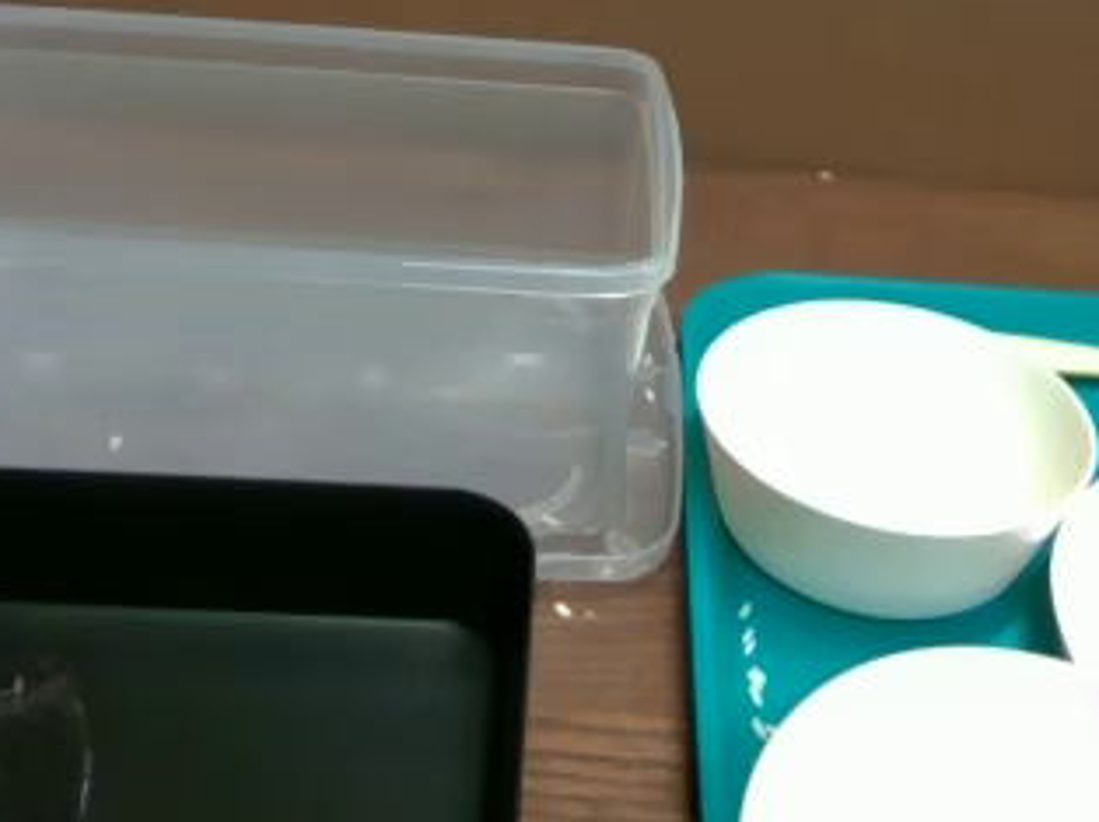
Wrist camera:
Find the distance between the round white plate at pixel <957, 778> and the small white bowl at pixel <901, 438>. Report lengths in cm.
15 cm or so.

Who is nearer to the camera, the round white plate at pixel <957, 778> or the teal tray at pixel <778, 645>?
The round white plate is closer to the camera.

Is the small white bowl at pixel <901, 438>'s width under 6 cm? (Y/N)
N

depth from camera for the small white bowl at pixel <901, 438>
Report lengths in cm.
39 cm from the camera.

